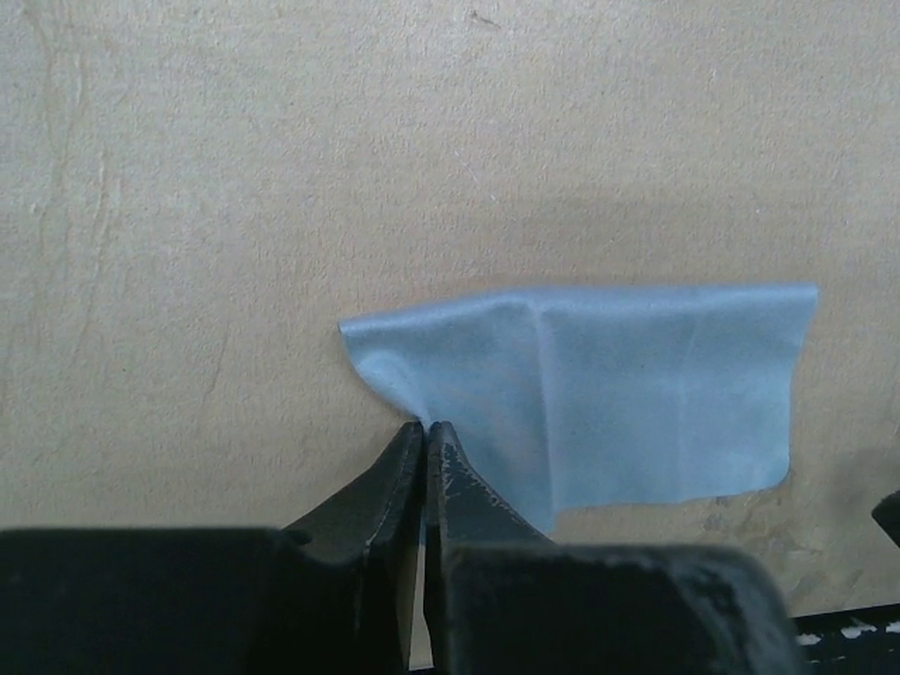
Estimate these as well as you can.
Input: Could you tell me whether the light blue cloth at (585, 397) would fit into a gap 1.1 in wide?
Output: No
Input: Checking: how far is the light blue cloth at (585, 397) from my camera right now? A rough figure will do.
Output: Along the camera's viewing axis, the light blue cloth at (585, 397) is 16 cm out.
